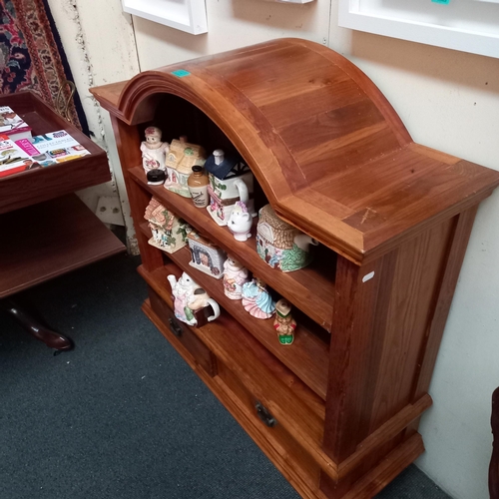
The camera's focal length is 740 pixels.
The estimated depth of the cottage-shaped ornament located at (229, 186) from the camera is 187cm.
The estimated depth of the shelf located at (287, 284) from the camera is 173cm.
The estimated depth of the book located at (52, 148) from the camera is 217cm.
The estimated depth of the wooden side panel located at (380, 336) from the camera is 167cm.
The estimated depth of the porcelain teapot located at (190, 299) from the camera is 219cm.
